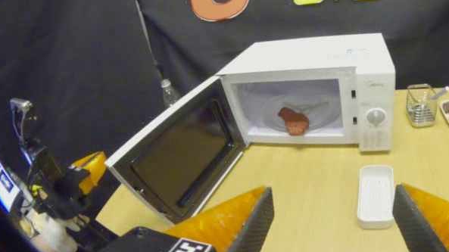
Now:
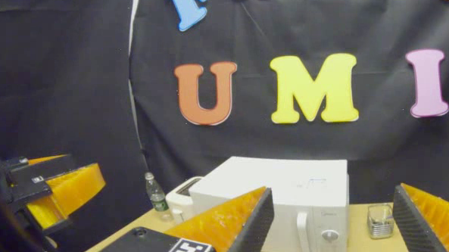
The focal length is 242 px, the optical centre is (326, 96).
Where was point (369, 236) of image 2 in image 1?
[411, 125]
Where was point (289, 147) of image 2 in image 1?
[315, 28]
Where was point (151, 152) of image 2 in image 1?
[164, 62]
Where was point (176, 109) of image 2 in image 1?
[188, 11]
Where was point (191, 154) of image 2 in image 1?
[208, 54]
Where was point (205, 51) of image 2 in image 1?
out of view
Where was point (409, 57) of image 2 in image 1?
out of view
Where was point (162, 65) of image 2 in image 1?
out of view
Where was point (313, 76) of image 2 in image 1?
out of view
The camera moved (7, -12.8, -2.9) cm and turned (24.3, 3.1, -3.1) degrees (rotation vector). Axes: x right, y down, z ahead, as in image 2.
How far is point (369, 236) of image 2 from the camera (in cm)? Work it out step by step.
Same point in image 1: (411, 125)
Lens distortion: too large to triangulate
Estimated depth ~ 64.1 cm
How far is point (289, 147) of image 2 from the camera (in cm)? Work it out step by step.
Same point in image 1: (315, 28)
Lens distortion: too large to triangulate
Estimated depth ~ 102.4 cm
